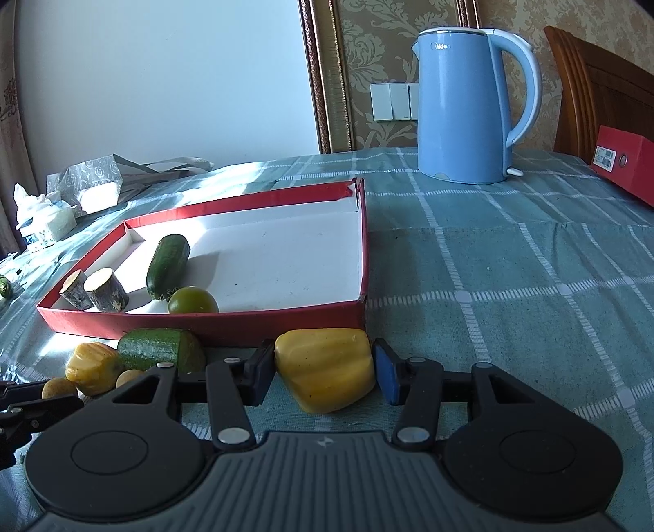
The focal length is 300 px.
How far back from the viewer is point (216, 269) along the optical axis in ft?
0.876

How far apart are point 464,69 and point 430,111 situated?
3.39 inches

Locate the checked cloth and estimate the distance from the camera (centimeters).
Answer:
(511, 295), 19.1 centimeters

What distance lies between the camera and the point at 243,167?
0.610 metres

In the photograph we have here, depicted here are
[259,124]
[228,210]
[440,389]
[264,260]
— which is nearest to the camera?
[440,389]

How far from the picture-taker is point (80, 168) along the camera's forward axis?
20.03 inches

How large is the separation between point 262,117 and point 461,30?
53.5cm

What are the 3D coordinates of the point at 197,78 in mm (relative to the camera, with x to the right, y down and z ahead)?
(-340, -521, 648)

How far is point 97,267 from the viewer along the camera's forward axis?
293mm

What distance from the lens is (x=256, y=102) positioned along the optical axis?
26.32 inches

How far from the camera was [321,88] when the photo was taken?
59.1 cm

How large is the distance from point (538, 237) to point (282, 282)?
24.1 cm

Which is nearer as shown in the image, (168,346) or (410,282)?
(168,346)

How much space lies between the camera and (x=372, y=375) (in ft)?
0.391

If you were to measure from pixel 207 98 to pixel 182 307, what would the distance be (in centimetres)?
72.8

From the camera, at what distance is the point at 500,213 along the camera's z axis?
29.6 cm

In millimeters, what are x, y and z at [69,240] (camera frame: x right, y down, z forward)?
(-509, -64, 451)
